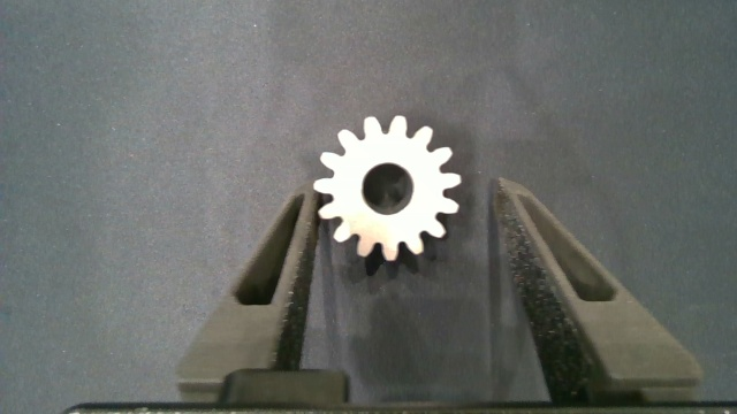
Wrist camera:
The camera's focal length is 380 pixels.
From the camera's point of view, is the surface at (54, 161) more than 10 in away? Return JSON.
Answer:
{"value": false}
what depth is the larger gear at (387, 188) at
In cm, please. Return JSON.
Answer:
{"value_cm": 13.1}
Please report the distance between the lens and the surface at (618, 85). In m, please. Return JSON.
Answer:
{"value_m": 0.129}
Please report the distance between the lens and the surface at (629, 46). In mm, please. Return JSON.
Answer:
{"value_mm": 128}
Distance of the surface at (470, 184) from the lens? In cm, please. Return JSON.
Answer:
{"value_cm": 13.2}
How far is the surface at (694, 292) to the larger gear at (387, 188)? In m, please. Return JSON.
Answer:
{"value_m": 0.120}
